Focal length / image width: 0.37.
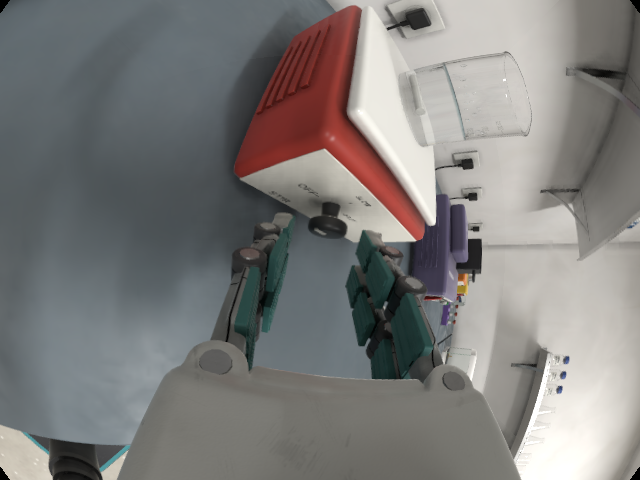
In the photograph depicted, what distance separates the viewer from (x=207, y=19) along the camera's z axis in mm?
124

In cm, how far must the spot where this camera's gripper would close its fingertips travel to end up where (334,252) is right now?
11.3

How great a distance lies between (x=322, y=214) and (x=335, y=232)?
0.68 inches

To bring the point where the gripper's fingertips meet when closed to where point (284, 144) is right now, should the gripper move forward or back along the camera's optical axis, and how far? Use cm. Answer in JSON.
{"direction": "back", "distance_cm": 3.2}

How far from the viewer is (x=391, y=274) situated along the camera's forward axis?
0.11 metres

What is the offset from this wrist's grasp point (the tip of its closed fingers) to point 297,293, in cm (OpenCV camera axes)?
(-2.2, 3.2, 6.6)

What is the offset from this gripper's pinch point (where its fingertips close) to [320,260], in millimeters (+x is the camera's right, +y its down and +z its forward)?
(-1, 4, 93)

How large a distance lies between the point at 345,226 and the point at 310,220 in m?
0.02

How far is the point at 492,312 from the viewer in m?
1.22

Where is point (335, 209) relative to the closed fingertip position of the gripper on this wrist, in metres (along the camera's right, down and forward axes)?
(0.009, -0.039, 0.016)

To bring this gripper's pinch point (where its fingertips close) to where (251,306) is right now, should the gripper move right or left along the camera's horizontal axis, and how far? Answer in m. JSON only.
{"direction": "left", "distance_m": 0.023}

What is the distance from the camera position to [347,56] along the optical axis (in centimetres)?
11.6

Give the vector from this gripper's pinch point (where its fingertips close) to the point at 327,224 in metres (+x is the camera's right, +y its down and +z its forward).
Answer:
(0.003, -0.027, 0.004)

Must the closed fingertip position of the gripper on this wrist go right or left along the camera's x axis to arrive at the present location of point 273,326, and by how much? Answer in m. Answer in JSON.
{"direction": "left", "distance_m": 0.041}

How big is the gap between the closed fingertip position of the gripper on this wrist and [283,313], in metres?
0.08

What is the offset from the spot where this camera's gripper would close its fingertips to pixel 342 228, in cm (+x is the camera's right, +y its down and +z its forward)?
(1.3, -2.5, 0.8)

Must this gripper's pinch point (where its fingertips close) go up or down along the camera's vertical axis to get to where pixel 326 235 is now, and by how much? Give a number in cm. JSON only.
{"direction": "up", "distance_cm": 2.0}

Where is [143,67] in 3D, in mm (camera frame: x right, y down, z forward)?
(-119, -116, 96)

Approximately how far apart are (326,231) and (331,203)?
21 mm

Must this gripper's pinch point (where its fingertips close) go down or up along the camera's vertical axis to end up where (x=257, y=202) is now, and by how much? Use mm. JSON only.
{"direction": "up", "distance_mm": 47}
